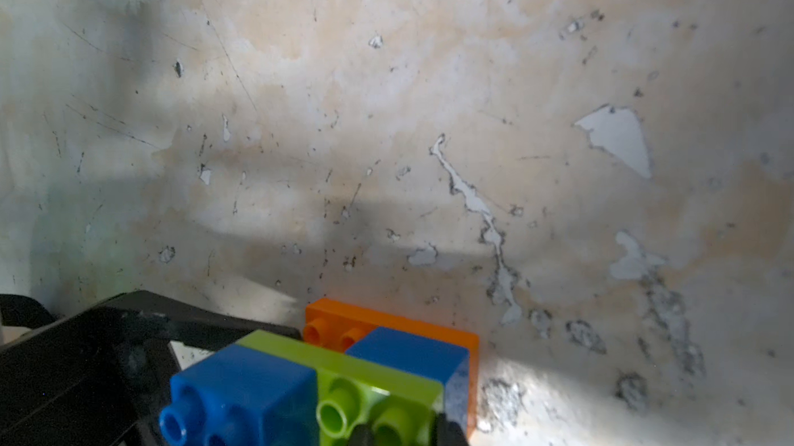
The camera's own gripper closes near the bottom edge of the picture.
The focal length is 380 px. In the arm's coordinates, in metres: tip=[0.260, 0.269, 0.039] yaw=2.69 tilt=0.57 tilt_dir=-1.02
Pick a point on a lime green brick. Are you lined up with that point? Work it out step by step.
Lime green brick: pixel (384, 397)
Where the gripper would land: (396, 445)
Error right in the image ≈ 0.000 m
Error up in the image ≈ 0.016 m
Image right, in the arm's axes = (cos(yaw), sin(yaw)) = (cos(2.69), sin(2.69)) = (-0.900, 0.436)
Image up, in the arm's axes = (-sin(yaw), cos(yaw)) = (-0.436, -0.900)
Move = error right × image right + error up × image up = 0.000 × (-0.900, 0.436) + 0.016 × (-0.436, -0.900) = (-0.007, -0.014) m
Goal = tip + move = (0.260, 0.269) + (-0.007, -0.014) = (0.253, 0.255) m
Length of the move = √((-0.007)² + (-0.014)²) = 0.016 m
Lined up (within 0.02 m)? 0.016 < 0.02, so yes
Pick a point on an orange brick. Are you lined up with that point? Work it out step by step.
Orange brick: pixel (339, 324)
Where the gripper would land: (396, 445)
Error right in the image ≈ -0.033 m
Error up in the image ≈ 0.015 m
Image right, in the arm's axes = (cos(yaw), sin(yaw)) = (cos(2.69), sin(2.69)) = (-0.900, 0.436)
Image up, in the arm's axes = (-sin(yaw), cos(yaw)) = (-0.436, -0.900)
Move = error right × image right + error up × image up = -0.033 × (-0.900, 0.436) + 0.015 × (-0.436, -0.900) = (0.023, -0.028) m
Goal = tip + move = (0.260, 0.269) + (0.023, -0.028) = (0.283, 0.241) m
Length of the move = √(0.023² + (-0.028)²) = 0.036 m
Lined up (within 0.02 m)? 0.036 ≥ 0.02, so no
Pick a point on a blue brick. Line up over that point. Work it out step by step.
Blue brick: pixel (237, 421)
Where the gripper would land: (396, 445)
Error right in the image ≈ -0.030 m
Error up in the image ≈ 0.010 m
Image right, in the arm's axes = (cos(yaw), sin(yaw)) = (cos(2.69), sin(2.69)) = (-0.900, 0.436)
Image up, in the arm's axes = (-sin(yaw), cos(yaw)) = (-0.436, -0.900)
Move = error right × image right + error up × image up = -0.030 × (-0.900, 0.436) + 0.010 × (-0.436, -0.900) = (0.023, -0.022) m
Goal = tip + move = (0.260, 0.269) + (0.023, -0.022) = (0.283, 0.247) m
Length of the move = √(0.023² + (-0.022)²) = 0.032 m
Lined up already (within 0.02 m)? 0.032 ≥ 0.02, so no
